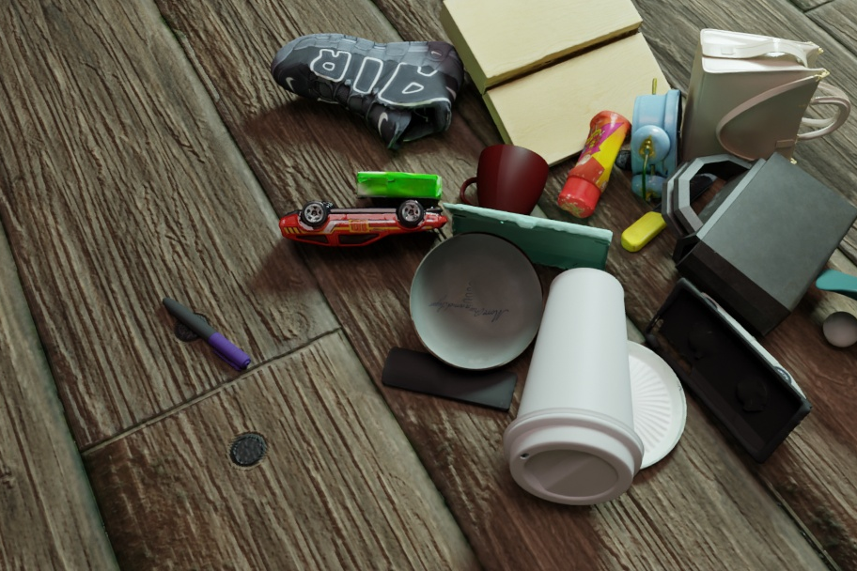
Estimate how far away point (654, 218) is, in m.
1.070
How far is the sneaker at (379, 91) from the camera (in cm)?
111.8
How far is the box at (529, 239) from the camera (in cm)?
97.5
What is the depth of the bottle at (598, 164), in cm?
107.4
